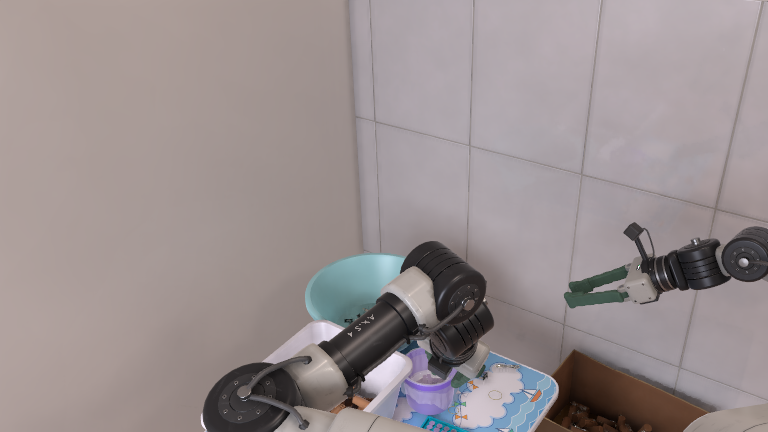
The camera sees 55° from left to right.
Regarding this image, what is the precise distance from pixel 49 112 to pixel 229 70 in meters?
0.437

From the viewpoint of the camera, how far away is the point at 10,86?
124.3cm

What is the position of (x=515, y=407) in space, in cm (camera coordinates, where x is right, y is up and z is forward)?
(27.2, -39.6, 151.5)

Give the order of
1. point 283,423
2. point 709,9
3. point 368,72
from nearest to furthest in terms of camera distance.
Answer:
point 283,423 < point 709,9 < point 368,72

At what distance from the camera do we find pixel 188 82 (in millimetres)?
1554

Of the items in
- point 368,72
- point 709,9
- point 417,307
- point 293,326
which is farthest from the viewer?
point 293,326

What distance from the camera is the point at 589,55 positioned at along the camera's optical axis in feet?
5.221

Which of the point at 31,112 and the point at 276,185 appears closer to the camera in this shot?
the point at 31,112

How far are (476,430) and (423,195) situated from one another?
77.1cm

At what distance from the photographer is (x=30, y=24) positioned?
1242mm

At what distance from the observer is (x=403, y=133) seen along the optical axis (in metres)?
2.002

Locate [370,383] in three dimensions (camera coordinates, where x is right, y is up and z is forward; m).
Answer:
(-0.028, -0.349, 1.528)

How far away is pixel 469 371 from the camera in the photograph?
40.48 inches

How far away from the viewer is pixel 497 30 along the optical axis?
169.6cm

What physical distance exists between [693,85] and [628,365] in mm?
769

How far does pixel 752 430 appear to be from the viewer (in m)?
0.611

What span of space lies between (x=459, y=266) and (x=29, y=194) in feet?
2.839

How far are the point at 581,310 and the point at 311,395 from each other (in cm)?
125.8

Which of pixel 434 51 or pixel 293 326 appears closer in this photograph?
pixel 434 51

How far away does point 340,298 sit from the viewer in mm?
1788

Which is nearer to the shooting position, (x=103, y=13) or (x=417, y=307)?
(x=417, y=307)

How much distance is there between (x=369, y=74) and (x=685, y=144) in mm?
835

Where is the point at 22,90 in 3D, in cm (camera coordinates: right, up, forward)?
(-62.3, 21.6, 126.2)
